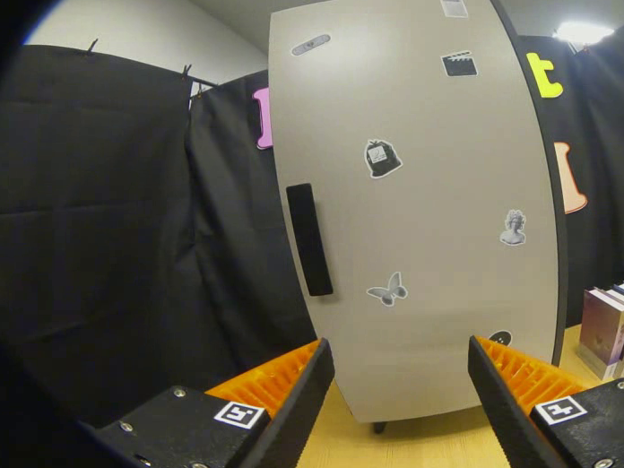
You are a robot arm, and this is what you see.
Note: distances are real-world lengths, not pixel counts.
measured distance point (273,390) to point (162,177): 1.028 meters
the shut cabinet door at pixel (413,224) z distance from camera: 0.283 meters
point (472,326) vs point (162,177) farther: point (162,177)
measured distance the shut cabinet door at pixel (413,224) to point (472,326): 0.154 meters
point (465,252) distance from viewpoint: 0.273 meters
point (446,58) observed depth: 0.243 meters
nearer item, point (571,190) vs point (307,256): point (307,256)
